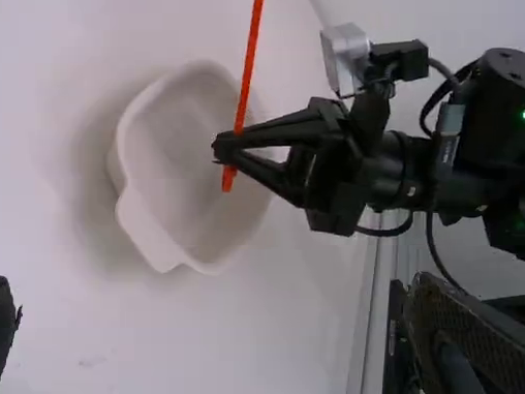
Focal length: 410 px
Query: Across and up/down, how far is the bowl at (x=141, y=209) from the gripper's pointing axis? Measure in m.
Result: 0.044 to the left, then 0.073 down
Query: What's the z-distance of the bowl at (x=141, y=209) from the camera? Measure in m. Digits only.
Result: 0.255
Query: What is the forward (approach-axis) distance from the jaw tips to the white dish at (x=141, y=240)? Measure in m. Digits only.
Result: 0.128
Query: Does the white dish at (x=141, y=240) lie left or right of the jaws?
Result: left
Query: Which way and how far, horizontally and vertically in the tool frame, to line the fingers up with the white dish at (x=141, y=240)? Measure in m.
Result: 0.042 to the left, then 0.086 down
